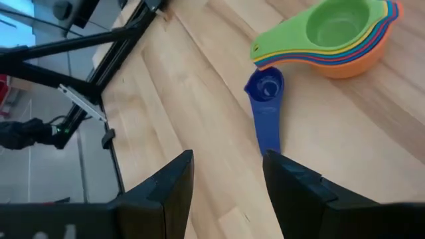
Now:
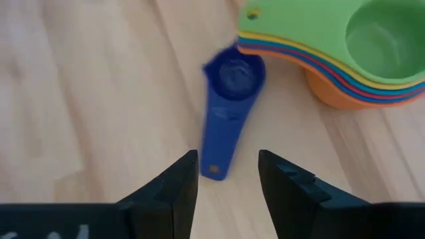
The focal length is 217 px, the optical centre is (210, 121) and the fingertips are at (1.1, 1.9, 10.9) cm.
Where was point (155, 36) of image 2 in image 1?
[215, 82]
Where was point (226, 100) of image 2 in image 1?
[262, 101]
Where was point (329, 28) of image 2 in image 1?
[296, 35]
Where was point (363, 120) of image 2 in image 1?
[374, 77]
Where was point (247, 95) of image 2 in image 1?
[276, 94]
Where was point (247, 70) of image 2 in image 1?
[272, 79]
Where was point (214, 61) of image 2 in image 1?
[249, 81]
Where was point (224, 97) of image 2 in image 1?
[261, 101]
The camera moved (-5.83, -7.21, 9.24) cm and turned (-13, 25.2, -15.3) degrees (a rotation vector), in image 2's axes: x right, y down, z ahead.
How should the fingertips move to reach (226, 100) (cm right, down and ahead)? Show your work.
Same point in image 1: (262, 101)
Lens distortion: small
With the camera's turn undone = (262, 101) rotated by (13, -25.2, 15.3) degrees = (176, 52)
Shift in x = 176 − 226 = -50 px
Pixels from centre = 176 − 210 = -34 px
Depth = (focal length × move right − pixels from centre × move ahead) ÷ shift = (217 × (-5.83) − (-34) × 9.24) ÷ (-50) = (-1265.11 − (-314.16)) ÷ (-50) = -950.95 ÷ (-50) = 19.0 cm
Right of the camera = (x − centre x) × depth ÷ focal length = (226 − 210) × 19.0 ÷ 217 = 1.4 cm
Down from the camera = (y − centre y) × depth ÷ focal length = (100 − 121) × 19.0 ÷ 217 = -1.8 cm
Offset = (right, down, depth) − fingertips = (1.4, -1.8, 19.0) − (1.1, 1.9, 10.9) = (0.3, -3.7, 8.1) cm
Is that point where the fingertips would close? no
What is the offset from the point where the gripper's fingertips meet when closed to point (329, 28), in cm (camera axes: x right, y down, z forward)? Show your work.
Same point in image 1: (296, 35)
Lens distortion: small
With the camera's turn undone = (296, 35) rotated by (13, -25.2, 15.3) degrees = (227, -2)
Shift in x = 227 − 329 = -102 px
Pixels from centre = 227 − 210 = 17 px
Depth = (focal length × move right − pixels from centre × move ahead) ÷ shift = (217 × (-5.83) − 17 × 9.24) ÷ (-102) = (-1265.11 − 157.08) ÷ (-102) = -1422.19 ÷ (-102) = 13.9 cm
Right of the camera = (x − centre x) × depth ÷ focal length = (329 − 210) × 13.9 ÷ 217 = 7.6 cm
Down from the camera = (y − centre y) × depth ÷ focal length = (28 − 121) × 13.9 ÷ 217 = -6.0 cm
Offset = (right, down, depth) − fingertips = (7.6, -6.0, 13.9) − (1.1, 1.9, 10.9) = (6.5, -7.9, 3.0) cm
Is that point where the fingertips would close? no
